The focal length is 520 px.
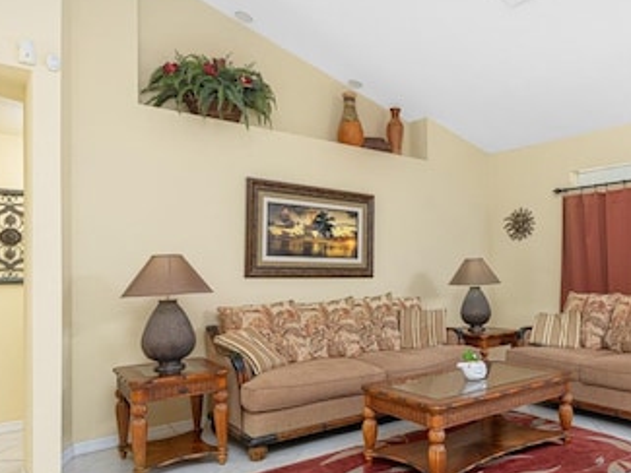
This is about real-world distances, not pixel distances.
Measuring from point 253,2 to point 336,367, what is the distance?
10.1 feet

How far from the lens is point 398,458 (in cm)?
294

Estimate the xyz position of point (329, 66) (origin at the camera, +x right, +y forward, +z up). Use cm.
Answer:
(18, 526, 164)

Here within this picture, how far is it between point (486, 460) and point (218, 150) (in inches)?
123

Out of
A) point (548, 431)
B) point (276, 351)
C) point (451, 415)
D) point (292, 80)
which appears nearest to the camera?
point (451, 415)

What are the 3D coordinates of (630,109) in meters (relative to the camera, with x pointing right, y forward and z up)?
(2.98, 4.58, 1.21)

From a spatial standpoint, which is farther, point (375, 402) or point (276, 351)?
point (276, 351)

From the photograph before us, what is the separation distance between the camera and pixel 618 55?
398 cm

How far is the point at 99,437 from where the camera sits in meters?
3.87

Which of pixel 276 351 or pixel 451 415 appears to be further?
pixel 276 351

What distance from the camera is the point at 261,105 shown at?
14.7ft

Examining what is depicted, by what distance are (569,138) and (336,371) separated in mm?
3596

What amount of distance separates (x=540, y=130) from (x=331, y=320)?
308 centimetres

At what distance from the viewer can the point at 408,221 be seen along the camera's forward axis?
215 inches

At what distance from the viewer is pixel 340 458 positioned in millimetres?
3324

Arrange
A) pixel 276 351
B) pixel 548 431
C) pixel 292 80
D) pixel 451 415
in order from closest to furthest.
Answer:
1. pixel 451 415
2. pixel 548 431
3. pixel 276 351
4. pixel 292 80

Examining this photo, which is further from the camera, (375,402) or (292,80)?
(292,80)

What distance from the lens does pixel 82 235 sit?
394cm

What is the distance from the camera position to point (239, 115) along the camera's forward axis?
4.61m

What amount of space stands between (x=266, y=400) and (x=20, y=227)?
256cm

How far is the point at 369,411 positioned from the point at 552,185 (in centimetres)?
357

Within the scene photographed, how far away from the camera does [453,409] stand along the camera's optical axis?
9.05 feet

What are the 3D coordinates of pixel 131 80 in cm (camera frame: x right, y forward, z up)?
(-127, 415, 111)
